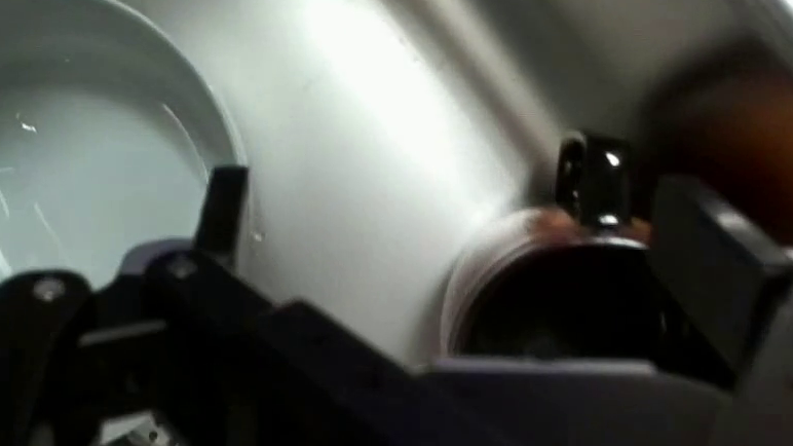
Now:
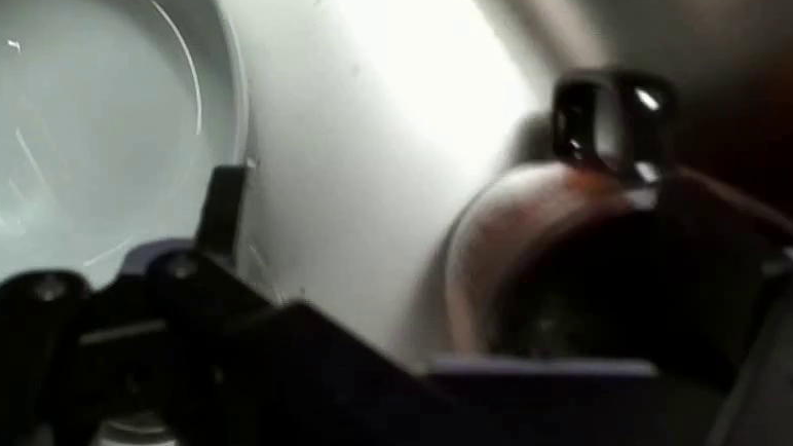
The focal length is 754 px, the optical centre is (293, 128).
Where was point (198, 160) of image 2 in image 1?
hidden
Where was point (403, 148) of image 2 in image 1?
[387, 211]
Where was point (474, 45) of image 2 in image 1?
[442, 117]
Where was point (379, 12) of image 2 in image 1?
[358, 94]
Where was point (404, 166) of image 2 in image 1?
[389, 227]
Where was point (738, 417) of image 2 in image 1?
on the gripper
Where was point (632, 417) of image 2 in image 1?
on the gripper
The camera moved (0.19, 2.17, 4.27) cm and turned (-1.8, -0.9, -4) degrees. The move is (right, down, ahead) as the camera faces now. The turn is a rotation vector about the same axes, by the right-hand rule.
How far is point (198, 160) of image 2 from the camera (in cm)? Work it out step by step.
In image 1: hidden, so can't triangulate
Depth ≈ 29.6 cm
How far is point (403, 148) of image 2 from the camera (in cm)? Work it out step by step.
In image 1: (387, 211)
Lens distortion: small
Corrected for the turn = (387, 211) rotated by (1.8, 0.9, 4) degrees = (394, 194)
Disparity in y = 194 - 148 = 46 px
Pixels from centre = 194 - 128 = 66 px
Depth = (focal length · move down - pixels from centre · move ahead) / disparity = (754 · 2.17 - 66 · 4.27) / 46 = (1636.18 - 281.82) / 46 = 1354.36 / 46 = 29.4 cm
